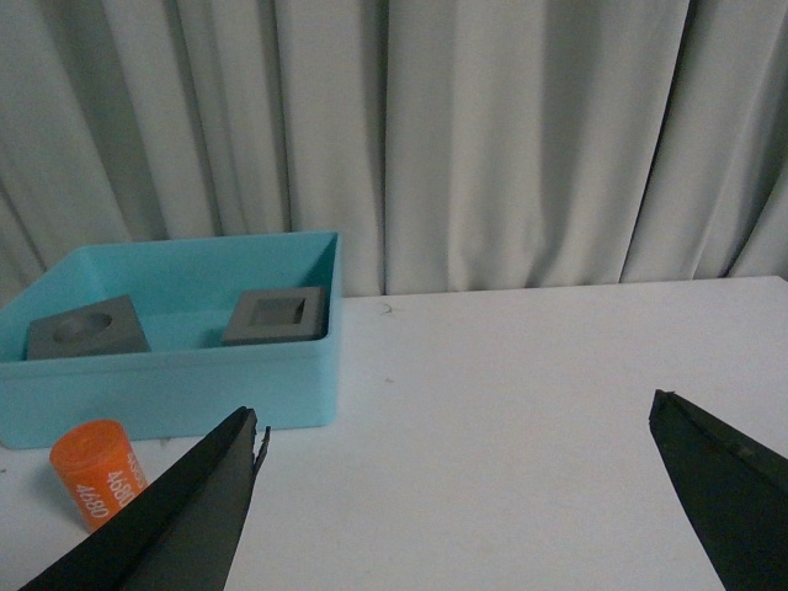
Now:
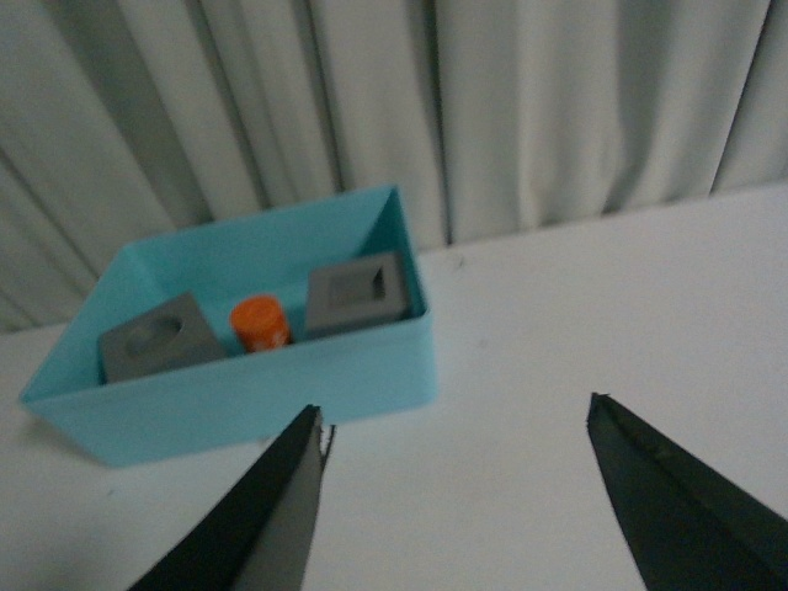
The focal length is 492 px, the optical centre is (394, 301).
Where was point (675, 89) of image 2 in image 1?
[589, 188]
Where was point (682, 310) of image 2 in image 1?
[568, 374]
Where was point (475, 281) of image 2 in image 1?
[395, 326]
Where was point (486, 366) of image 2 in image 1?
[386, 399]
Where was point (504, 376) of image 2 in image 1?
[399, 409]
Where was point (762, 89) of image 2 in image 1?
[662, 201]
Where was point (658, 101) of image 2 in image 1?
[575, 196]
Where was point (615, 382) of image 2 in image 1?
[495, 426]
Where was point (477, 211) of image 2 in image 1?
[412, 268]
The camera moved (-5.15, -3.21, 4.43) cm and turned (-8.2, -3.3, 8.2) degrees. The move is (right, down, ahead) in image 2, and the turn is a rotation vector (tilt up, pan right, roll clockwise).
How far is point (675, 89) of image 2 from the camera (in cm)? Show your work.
In image 1: (589, 188)
Lens distortion: small
Without the rotation = (589, 188) rotated by (8.2, 3.3, -8.2) degrees = (608, 76)
Parallax in x = 608 − 675 = -67 px
Pixels from centre = 608 − 394 = 214 px
Depth = (focal length × move right − pixels from centre × move ahead) / parallax = (492 × (-5.15) − 214 × 4.43) / (-67) = (-2533.8 − 948.02) / (-67) = -3481.82 / (-67) = 52.0 cm
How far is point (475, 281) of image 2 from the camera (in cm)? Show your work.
In image 1: (395, 326)
Lens distortion: small
Without the rotation = (395, 326) rotated by (8.2, 3.3, -8.2) degrees = (422, 253)
Parallax in x = 422 − 475 = -53 px
Pixels from centre = 422 − 394 = 28 px
Depth = (focal length × move right − pixels from centre × move ahead) / parallax = (492 × (-5.15) − 28 × 4.43) / (-53) = (-2533.8 − 124.04) / (-53) = -2657.84 / (-53) = 50.1 cm
